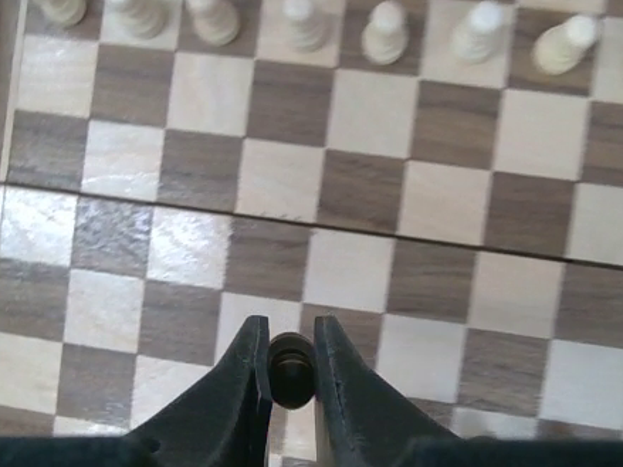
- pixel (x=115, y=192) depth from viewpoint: 0.237 m
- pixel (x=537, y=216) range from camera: 0.224 m
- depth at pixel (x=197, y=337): 0.234 m
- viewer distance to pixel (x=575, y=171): 0.223 m
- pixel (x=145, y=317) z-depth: 0.236 m
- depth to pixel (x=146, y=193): 0.236 m
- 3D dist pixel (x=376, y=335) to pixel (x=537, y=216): 0.072 m
